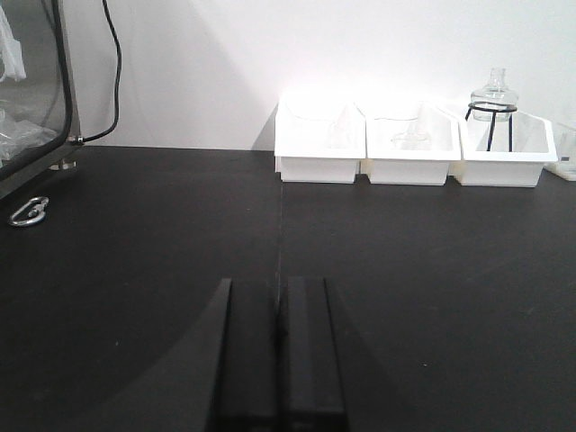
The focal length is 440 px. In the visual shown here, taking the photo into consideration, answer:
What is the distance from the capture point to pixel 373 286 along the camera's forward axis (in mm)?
472

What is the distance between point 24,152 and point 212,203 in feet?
0.948

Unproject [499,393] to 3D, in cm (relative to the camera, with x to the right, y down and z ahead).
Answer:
(16.8, 14.9, 33.9)

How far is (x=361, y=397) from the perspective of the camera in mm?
71

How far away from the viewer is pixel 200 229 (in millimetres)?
591

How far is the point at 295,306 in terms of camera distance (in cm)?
9.9

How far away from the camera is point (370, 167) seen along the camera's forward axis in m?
0.768

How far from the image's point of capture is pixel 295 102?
919 millimetres

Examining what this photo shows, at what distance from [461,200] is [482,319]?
321 mm

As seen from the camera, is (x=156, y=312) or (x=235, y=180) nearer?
(x=156, y=312)

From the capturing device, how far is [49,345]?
0.375 metres

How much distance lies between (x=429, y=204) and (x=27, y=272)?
54.6cm

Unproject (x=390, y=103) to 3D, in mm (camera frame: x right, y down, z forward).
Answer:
(233, -192, 924)

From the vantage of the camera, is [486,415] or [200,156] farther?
[200,156]

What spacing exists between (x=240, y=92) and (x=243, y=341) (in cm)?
86.9

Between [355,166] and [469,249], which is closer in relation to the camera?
[469,249]

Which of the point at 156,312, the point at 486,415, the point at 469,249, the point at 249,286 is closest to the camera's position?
the point at 249,286

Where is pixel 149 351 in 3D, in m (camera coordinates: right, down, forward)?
(-0.105, 0.128, 0.371)

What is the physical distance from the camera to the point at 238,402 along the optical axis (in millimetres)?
75

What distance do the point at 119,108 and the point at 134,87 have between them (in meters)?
0.056

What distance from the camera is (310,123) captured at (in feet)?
2.922

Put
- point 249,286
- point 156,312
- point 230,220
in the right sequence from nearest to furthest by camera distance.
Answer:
point 249,286, point 156,312, point 230,220
